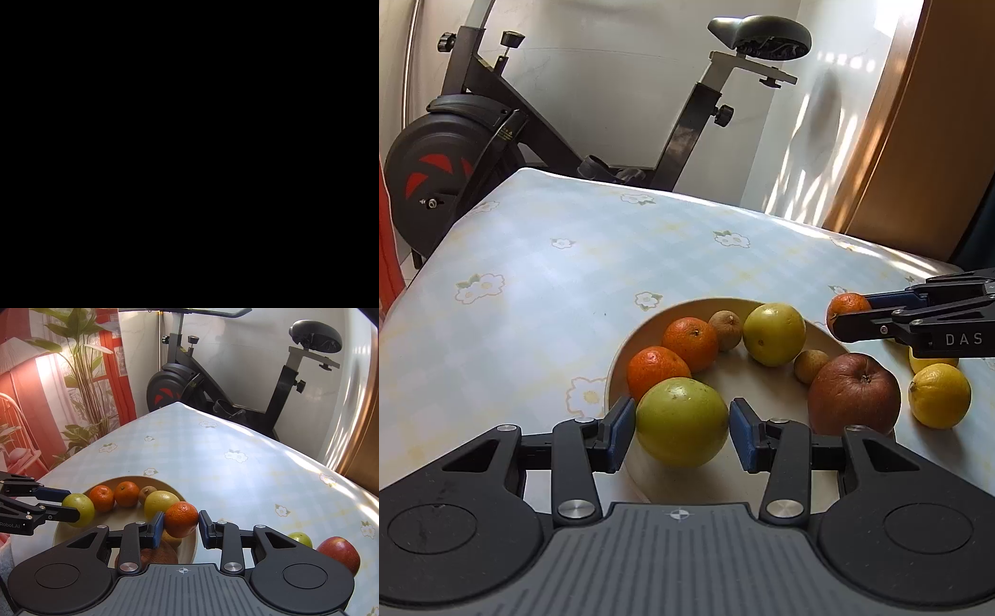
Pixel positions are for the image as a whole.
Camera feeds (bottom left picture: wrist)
[request] What's the depth to point (103, 547)? In cm, please.
[reply] 7.3 centimetres
[request] What distance is point (158, 575) from the camera at? In cm, please.
[reply] 5.4 centimetres
[request] Is the plant-print curtain at (59, 391) in excess of 110 centimetres from the lens? True or false?
[reply] False
[request] Using depth, how far is the tangerine at (181, 519) from the plant-print curtain at (59, 391)? In cm, please.
[reply] 69.3 centimetres
[request] Determine whether point (127, 553) is positioned farther from the camera than the tangerine at (181, 519). True or false?
[reply] False
